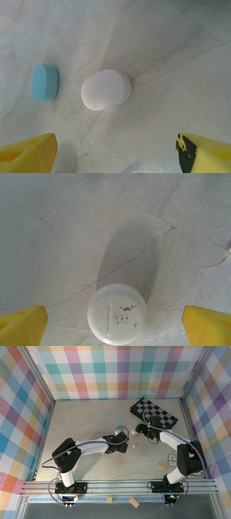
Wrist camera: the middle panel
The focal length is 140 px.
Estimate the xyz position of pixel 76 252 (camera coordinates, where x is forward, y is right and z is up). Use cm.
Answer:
(13.5, -3.5, 0.7)

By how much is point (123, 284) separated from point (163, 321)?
0.168ft

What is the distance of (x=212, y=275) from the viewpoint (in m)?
0.129

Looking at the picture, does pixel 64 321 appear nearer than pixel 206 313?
No

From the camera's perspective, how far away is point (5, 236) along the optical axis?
0.138 metres

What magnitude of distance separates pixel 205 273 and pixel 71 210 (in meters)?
0.139

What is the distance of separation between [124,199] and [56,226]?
0.071 m

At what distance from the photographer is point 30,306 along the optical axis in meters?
0.133

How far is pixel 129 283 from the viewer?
0.131m

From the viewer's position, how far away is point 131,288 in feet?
0.392

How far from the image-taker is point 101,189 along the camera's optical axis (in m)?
0.138

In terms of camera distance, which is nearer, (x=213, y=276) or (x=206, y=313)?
(x=206, y=313)

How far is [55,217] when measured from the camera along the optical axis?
0.452 feet

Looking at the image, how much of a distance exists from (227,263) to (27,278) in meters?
0.188

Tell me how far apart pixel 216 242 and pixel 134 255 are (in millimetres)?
77

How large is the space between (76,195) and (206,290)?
0.152m

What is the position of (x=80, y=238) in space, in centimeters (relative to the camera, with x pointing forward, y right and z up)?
(13.5, -3.2, 2.0)

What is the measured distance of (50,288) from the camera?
133mm

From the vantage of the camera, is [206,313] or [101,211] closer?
[206,313]

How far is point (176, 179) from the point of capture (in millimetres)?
136

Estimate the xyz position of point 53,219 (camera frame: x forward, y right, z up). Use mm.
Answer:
(138, -59, 39)
